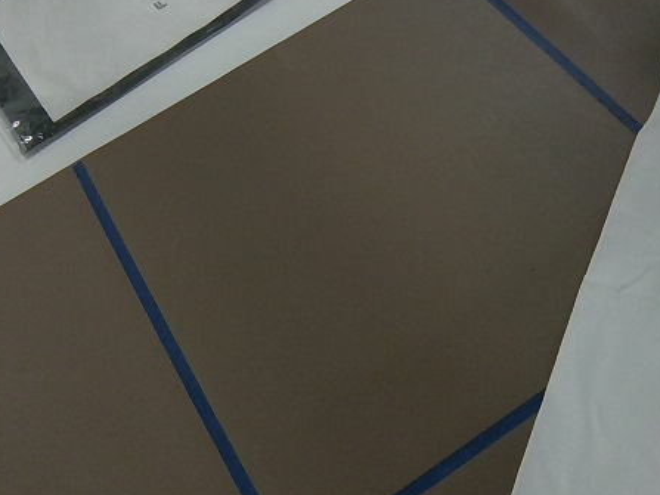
Input: need distance point column 363, row 469 to point column 384, row 451
Measure in m. Leave out the unit.
Output: 0.018
Input: 0.64 m — is point column 414, row 423 closer than that to the camera? Answer yes or no.
Output: yes
Input: checking depth order, point column 363, row 469 or point column 2, row 316 nearer the camera?
Output: point column 363, row 469
Input: Estimate the camera's range to point column 384, row 451. Measure in m. Leave out the unit.
Output: 0.468
Input: Camera-wise, point column 653, row 188 or point column 420, row 21, which is closer?
Output: point column 653, row 188
Input: Distance between point column 414, row 423 and point column 420, row 21 please
Measure in m. Leave out the unit.
Output: 0.368
Input: Please estimate how far point column 2, row 316 lies from point column 195, row 287. Measure in m. Leave out the unit.
Output: 0.163
Input: Where along the depth axis is point column 195, row 287, counting from the camera (m)? Leave out the unit.
Output: 0.552
